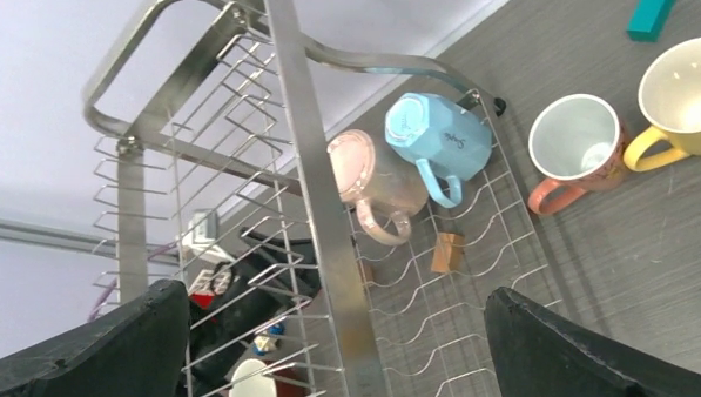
Distance of the surface at (162,329) from the lens? Report lengths in centimetres. A rough figure will do. Format: JSON -> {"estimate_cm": 12}
Quick one: the surface at (129,337) or the surface at (592,28), which is farther out from the camera? Format: JSON -> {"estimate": "surface at (592,28)"}
How much distance separates the camera from the surface at (609,324)? Report lengths in centimetres. A rough figure will do. Format: JSON -> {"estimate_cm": 51}
Ranking the surface at (598,199) and the surface at (560,395) by distance from the camera, which comes out farther? Format: JSON -> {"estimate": "surface at (598,199)"}
